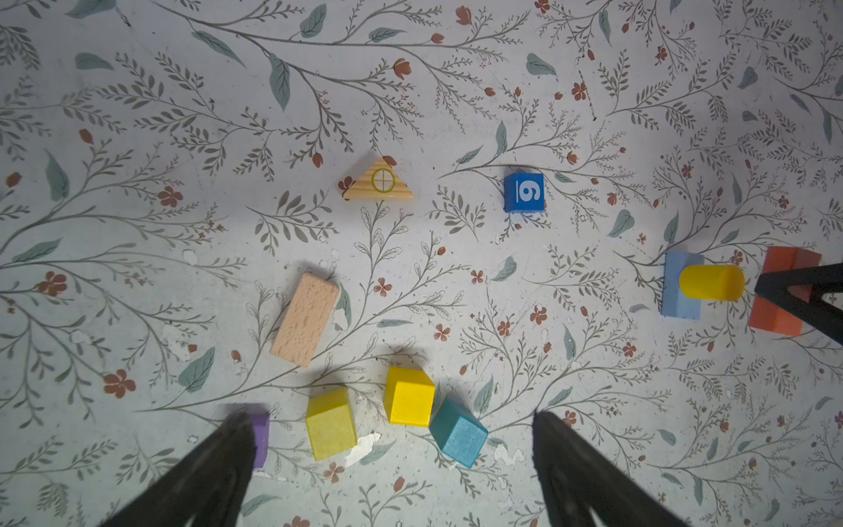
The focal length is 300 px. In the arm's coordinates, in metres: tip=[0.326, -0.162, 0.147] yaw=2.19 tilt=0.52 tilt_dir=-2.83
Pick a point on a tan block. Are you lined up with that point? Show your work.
Tan block: pixel (317, 293)
Where the gripper would land: (362, 333)
Error right in the image ≈ -0.035 m
Error up in the image ≈ 0.032 m
Image right, in the arm's axes = (cos(yaw), sin(yaw)) = (cos(2.19), sin(2.19)) = (-0.580, 0.814)
Image up, in the arm's axes = (-sin(yaw), cos(yaw)) = (-0.814, -0.580)
Move = error right × image right + error up × image up = -0.035 × (-0.580, 0.814) + 0.032 × (-0.814, -0.580) = (-0.006, -0.047) m
Target = tip + move = (0.326, -0.162) + (-0.006, -0.047) = (0.320, -0.209) m
Distance to move = √((-0.006)² + (-0.047)²) = 0.047 m
Lined up (within 0.02 m)? 0.047 ≥ 0.02, so no
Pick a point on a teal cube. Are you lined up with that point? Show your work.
Teal cube: pixel (458, 432)
Where the gripper would land: (362, 333)
Error right in the image ≈ 0.070 m
Error up in the image ≈ -0.067 m
Image right, in the arm's axes = (cos(yaw), sin(yaw)) = (cos(2.19), sin(2.19)) = (-0.580, 0.814)
Image up, in the arm's axes = (-sin(yaw), cos(yaw)) = (-0.814, -0.580)
Move = error right × image right + error up × image up = 0.070 × (-0.580, 0.814) + (-0.067) × (-0.814, -0.580) = (0.014, 0.096) m
Target = tip + move = (0.326, -0.162) + (0.014, 0.096) = (0.340, -0.066) m
Distance to move = √(0.014² + 0.096²) = 0.097 m
Lined up (within 0.02 m)? 0.097 ≥ 0.02, so no
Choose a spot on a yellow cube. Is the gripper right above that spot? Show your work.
Yellow cube: pixel (329, 420)
Where the gripper would land: (362, 333)
Error right in the image ≈ -0.025 m
Error up in the image ≈ -0.049 m
Image right, in the arm's axes = (cos(yaw), sin(yaw)) = (cos(2.19), sin(2.19)) = (-0.580, 0.814)
Image up, in the arm's axes = (-sin(yaw), cos(yaw)) = (-0.814, -0.580)
Move = error right × image right + error up × image up = -0.025 × (-0.580, 0.814) + (-0.049) × (-0.814, -0.580) = (0.054, 0.008) m
Target = tip + move = (0.326, -0.162) + (0.054, 0.008) = (0.380, -0.154) m
Distance to move = √(0.054² + 0.008²) = 0.055 m
Lined up (within 0.02 m)? 0.055 ≥ 0.02, so no
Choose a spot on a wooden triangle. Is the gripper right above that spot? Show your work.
Wooden triangle: pixel (379, 185)
Where the gripper would land: (362, 333)
Error right in the image ≈ 0.011 m
Error up in the image ≈ 0.110 m
Image right, in the arm's axes = (cos(yaw), sin(yaw)) = (cos(2.19), sin(2.19)) = (-0.580, 0.814)
Image up, in the arm's axes = (-sin(yaw), cos(yaw)) = (-0.814, -0.580)
Move = error right × image right + error up × image up = 0.011 × (-0.580, 0.814) + 0.110 × (-0.814, -0.580) = (-0.096, -0.055) m
Target = tip + move = (0.326, -0.162) + (-0.096, -0.055) = (0.230, -0.217) m
Distance to move = √((-0.096)² + (-0.055)²) = 0.111 m
Lined up (within 0.02 m)? 0.111 ≥ 0.02, so no
